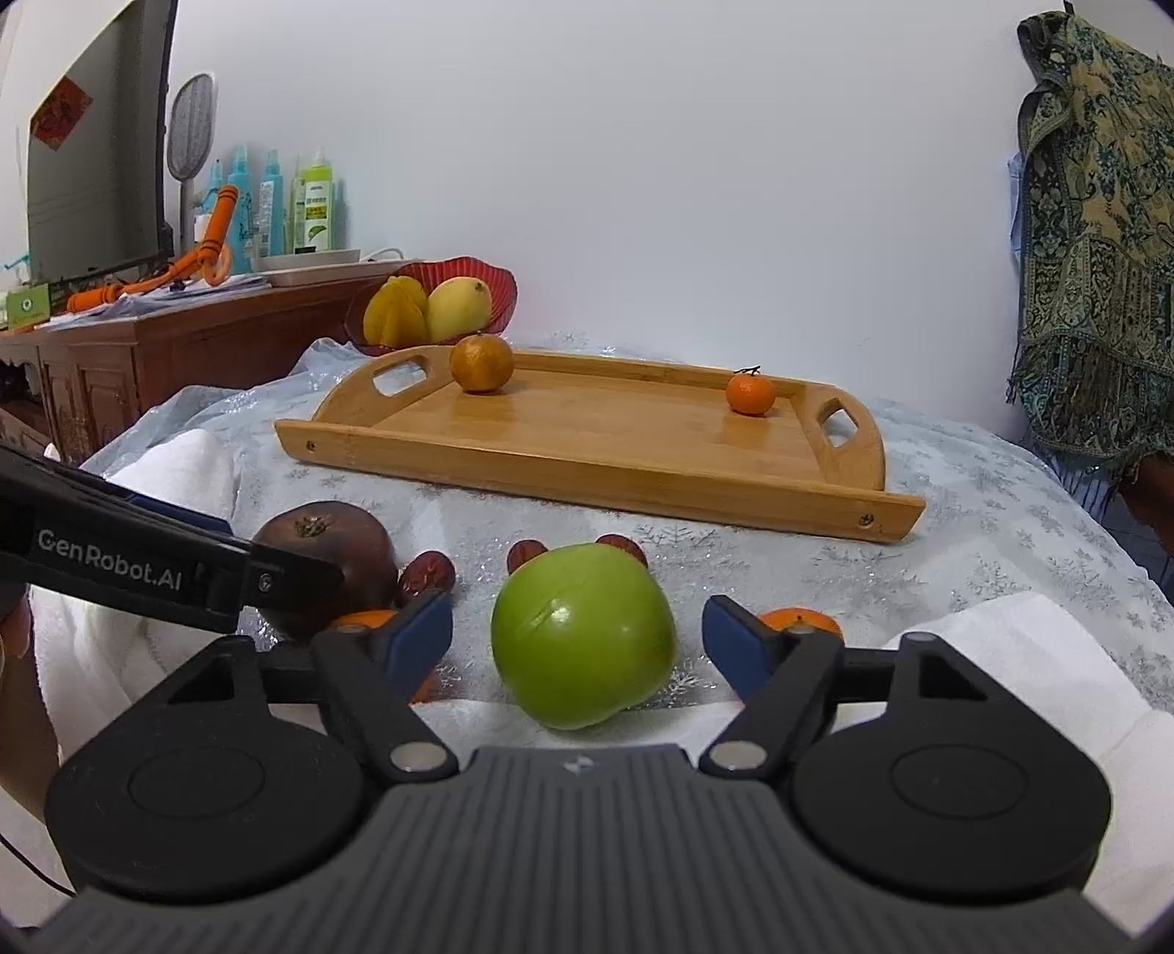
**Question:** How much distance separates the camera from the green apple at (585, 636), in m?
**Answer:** 0.139 m or so.

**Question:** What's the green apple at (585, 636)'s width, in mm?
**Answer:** Probably around 53 mm.

